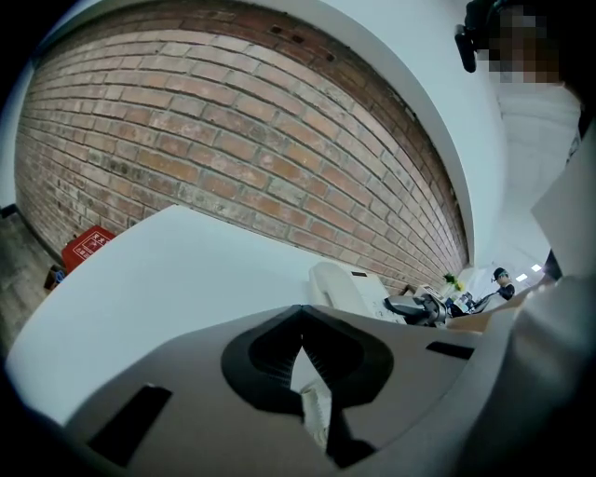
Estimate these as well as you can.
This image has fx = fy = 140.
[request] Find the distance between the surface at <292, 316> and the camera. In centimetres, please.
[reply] approximately 9.2 centimetres
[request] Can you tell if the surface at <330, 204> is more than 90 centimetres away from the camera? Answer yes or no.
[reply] no
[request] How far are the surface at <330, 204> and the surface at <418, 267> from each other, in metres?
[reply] approximately 0.890 metres
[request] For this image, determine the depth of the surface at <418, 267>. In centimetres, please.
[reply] approximately 80.9 centimetres
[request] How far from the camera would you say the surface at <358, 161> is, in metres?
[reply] approximately 0.407 metres
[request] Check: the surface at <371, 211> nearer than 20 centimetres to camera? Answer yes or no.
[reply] no
